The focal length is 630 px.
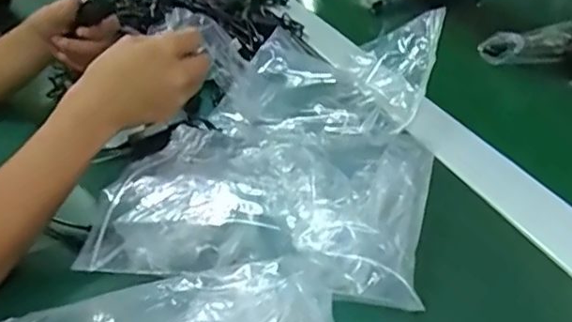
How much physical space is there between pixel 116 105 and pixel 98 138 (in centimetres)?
3.0

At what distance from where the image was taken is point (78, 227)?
20.00 inches

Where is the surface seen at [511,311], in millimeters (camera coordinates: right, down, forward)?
(236, 157, 650)

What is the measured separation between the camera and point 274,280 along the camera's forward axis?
36.4 cm

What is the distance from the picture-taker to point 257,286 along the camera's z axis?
1.185 ft

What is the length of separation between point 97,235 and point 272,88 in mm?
247

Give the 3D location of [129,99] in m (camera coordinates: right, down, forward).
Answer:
(-0.125, -0.049, 0.504)

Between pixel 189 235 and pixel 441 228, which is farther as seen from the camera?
pixel 441 228

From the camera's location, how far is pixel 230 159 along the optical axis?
0.55m

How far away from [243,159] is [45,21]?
1.075 ft

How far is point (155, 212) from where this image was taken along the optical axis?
453 mm

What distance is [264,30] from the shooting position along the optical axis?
0.82 meters

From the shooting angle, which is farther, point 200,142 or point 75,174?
point 200,142

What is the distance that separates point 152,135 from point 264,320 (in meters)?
0.31

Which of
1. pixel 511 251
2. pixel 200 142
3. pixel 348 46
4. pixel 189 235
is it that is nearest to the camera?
pixel 189 235

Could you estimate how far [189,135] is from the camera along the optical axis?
59.4 cm

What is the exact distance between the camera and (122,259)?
18.66 inches

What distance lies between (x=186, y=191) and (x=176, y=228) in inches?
1.17

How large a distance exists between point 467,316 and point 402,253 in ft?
0.84

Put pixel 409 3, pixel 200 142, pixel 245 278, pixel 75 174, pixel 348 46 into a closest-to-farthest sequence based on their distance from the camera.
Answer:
pixel 245 278
pixel 75 174
pixel 200 142
pixel 348 46
pixel 409 3

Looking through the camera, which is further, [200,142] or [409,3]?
[409,3]

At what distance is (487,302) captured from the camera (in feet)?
2.12

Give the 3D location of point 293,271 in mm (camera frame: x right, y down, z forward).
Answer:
(5, 67, 380)
